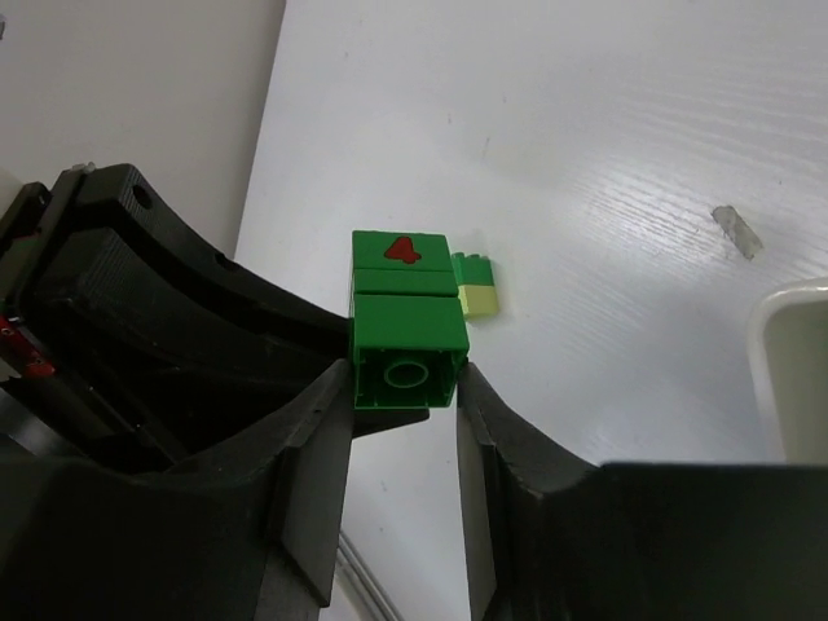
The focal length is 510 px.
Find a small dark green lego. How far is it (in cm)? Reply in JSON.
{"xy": [409, 339], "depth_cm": 13.8}
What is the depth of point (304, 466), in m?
0.08
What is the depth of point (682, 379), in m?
0.26
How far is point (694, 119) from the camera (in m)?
0.26
